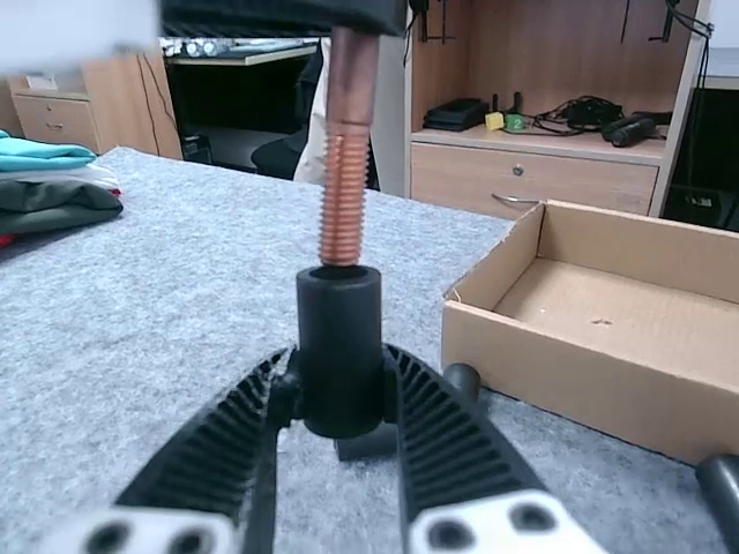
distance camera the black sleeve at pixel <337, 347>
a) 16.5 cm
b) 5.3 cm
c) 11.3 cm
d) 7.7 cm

c) 11.3 cm

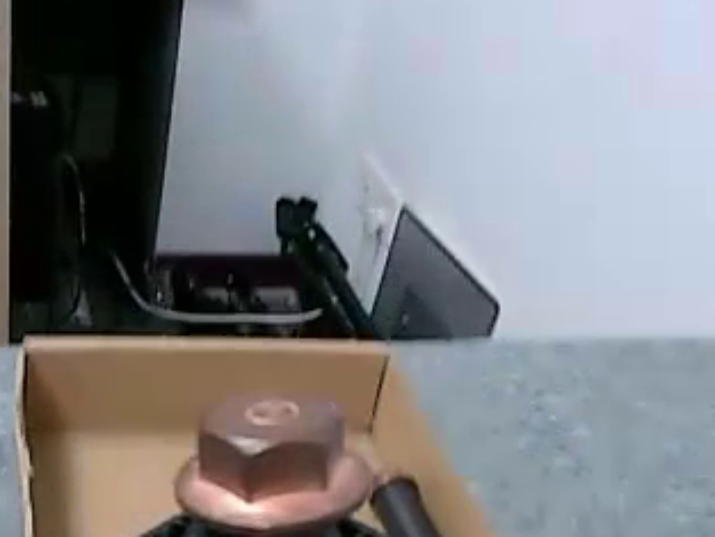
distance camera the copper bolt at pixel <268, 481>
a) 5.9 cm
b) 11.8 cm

b) 11.8 cm

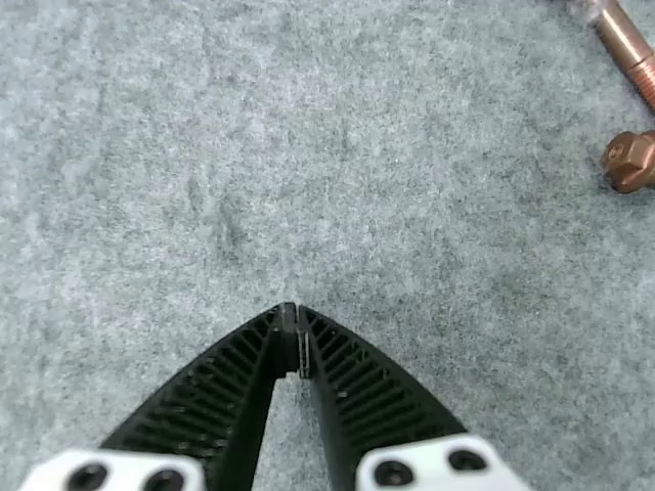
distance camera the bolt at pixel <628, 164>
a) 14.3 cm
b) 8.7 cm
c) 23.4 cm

a) 14.3 cm

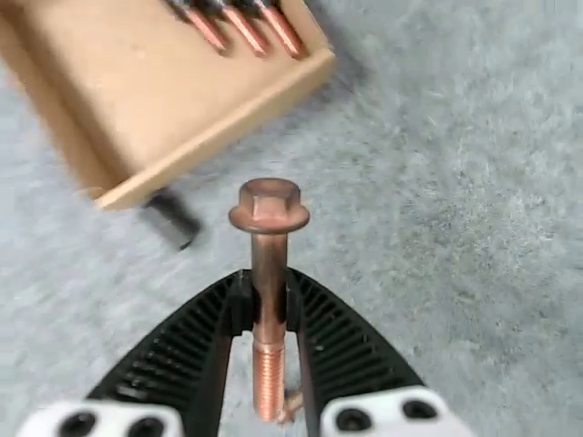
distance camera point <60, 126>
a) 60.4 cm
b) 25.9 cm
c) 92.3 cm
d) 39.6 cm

b) 25.9 cm

